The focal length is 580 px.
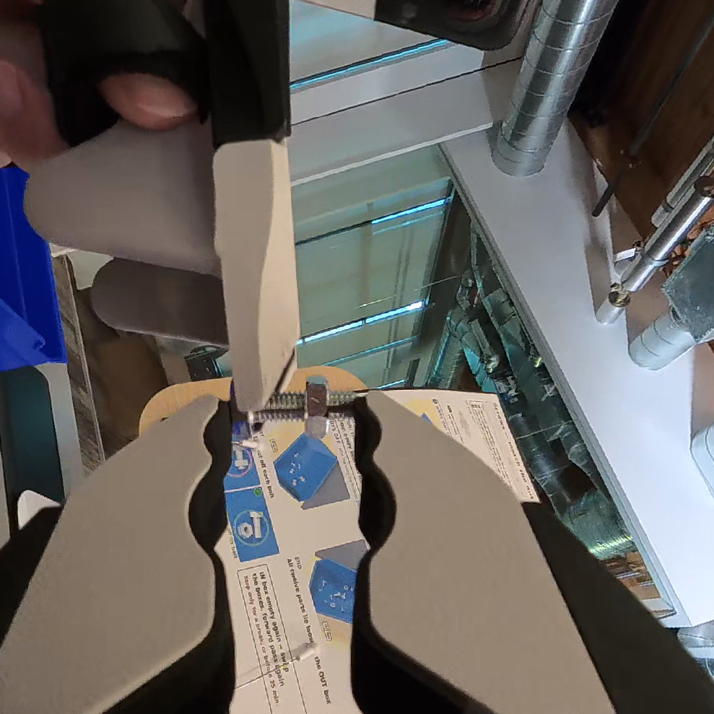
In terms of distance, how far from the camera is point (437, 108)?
12.364 ft

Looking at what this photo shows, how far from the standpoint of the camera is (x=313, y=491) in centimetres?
52.4

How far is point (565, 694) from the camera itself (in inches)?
2.51

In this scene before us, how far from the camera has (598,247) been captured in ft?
11.40

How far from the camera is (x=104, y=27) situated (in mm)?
124

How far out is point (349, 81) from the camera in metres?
3.62

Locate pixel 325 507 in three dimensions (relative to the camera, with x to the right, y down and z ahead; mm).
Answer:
(-30, 142, 520)

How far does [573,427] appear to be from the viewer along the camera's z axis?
3823 mm

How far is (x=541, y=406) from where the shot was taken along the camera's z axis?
13.604 ft

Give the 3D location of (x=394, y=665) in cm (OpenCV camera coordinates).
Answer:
(0.4, 3.7, 6.6)

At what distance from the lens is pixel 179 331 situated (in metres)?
0.17

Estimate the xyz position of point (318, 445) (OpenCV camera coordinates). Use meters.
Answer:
(-0.038, 0.089, 0.549)
